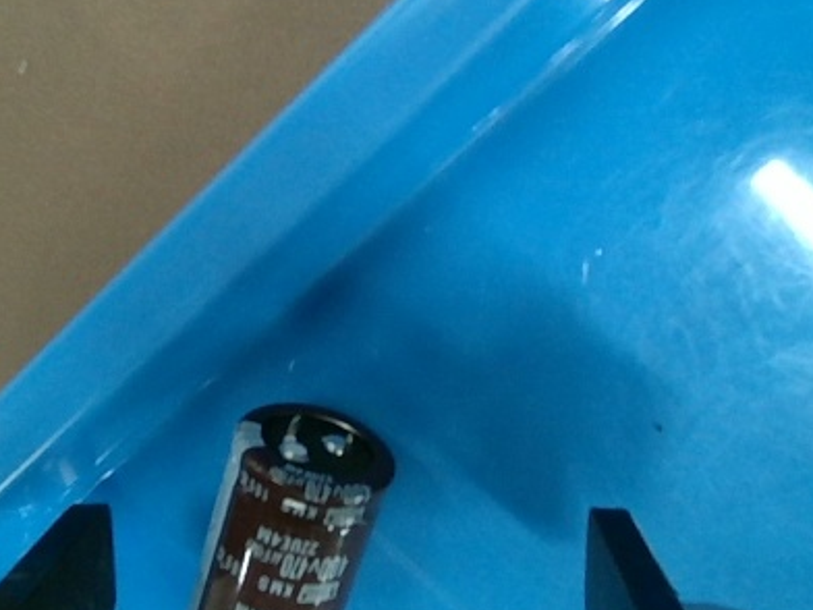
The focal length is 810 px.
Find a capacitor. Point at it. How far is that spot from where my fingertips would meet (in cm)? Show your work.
Where the fingertips would meet: at (350, 551), depth ≈ 16.4 cm
Capacitor: at (307, 476), depth ≈ 13.7 cm
Ahead = object depth - fingertip depth = 13.7 - 16.4 = -2.7 cm
Right of the fingertips ≈ -0.6 cm
Down from the fingertips ≈ -2.3 cm
Total distance = sqrt(ahead^2 + right^2 + down^2) = sqrt((-2.7)^2 + (-0.6)^2 + (-2.3)^2) = 3.6 cm
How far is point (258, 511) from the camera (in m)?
0.14
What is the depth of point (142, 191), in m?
0.16
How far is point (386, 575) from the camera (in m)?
0.17
